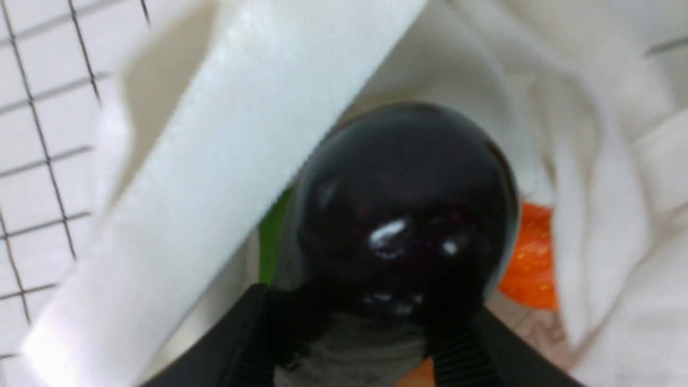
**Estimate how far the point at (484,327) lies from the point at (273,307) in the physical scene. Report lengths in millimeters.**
Straight line: 42 mm.

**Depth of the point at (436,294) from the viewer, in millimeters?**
About 75 mm.

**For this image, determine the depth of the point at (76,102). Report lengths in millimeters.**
The camera is 321 mm from the point at (76,102).

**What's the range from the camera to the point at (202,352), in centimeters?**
8.4 cm or so.

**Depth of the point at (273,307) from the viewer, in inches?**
Approximately 3.9 in.

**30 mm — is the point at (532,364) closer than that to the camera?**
no

